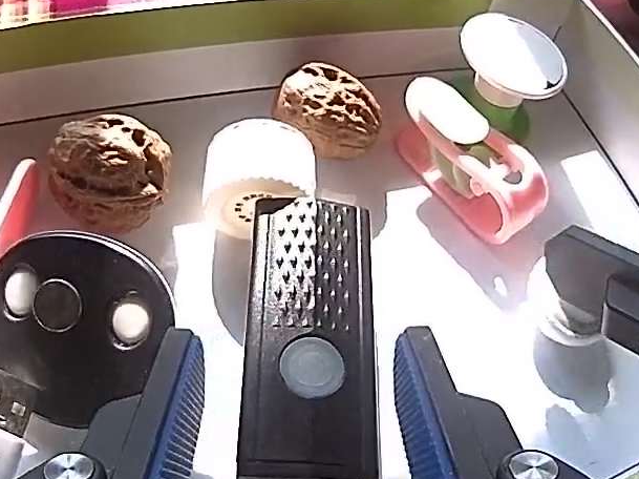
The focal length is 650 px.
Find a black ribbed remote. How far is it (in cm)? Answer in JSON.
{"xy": [306, 397], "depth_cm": 11.9}
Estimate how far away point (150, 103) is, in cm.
18.9
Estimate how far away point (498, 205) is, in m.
0.173
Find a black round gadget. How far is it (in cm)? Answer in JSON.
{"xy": [79, 312], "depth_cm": 12.4}
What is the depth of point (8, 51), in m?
0.160
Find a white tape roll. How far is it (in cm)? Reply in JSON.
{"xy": [254, 161], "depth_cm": 15.0}
